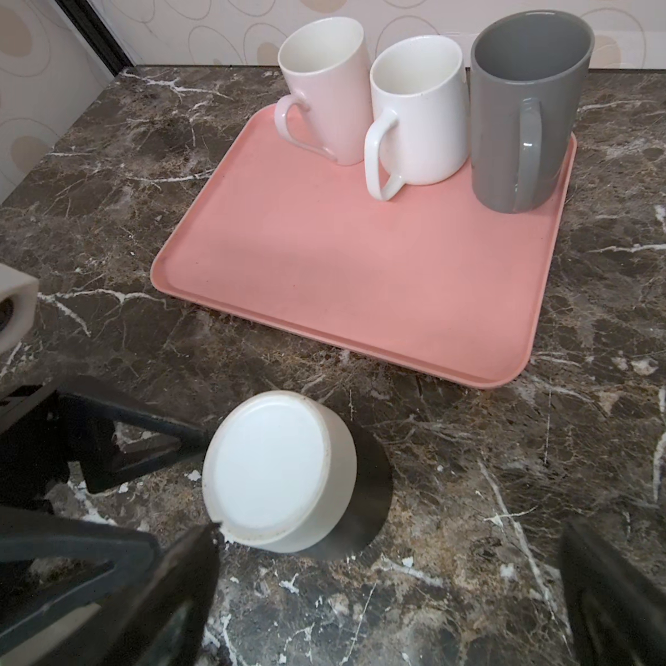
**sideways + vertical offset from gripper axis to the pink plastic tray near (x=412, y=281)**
Right by 2.5 cm, down by 2.5 cm.

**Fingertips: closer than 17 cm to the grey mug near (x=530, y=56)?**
Nope.

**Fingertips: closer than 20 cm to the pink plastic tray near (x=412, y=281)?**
Nope.

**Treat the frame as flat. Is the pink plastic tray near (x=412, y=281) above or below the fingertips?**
Above.

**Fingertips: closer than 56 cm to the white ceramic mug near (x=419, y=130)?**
Yep.

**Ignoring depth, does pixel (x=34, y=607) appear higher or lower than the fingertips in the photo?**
Lower.

